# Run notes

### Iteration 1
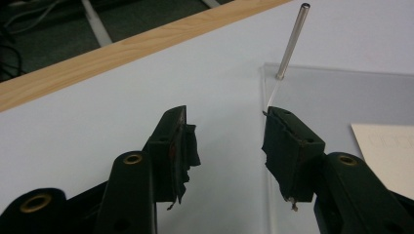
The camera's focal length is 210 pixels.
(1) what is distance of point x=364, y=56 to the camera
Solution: 8.8 inches
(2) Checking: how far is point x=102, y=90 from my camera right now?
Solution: 7.8 inches
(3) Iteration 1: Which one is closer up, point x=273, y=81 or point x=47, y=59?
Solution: point x=273, y=81

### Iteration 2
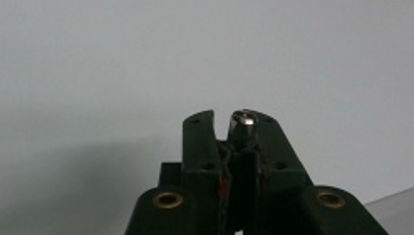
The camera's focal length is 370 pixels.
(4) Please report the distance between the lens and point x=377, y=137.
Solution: 8.8 inches
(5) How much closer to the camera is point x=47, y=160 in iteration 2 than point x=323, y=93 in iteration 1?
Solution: 2.7 inches
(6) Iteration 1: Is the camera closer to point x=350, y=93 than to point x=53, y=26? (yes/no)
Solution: yes
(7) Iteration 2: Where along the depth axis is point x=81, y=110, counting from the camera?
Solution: 5.6 inches
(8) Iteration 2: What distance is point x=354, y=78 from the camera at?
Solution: 9.9 inches
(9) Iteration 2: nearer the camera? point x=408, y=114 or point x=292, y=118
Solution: point x=292, y=118
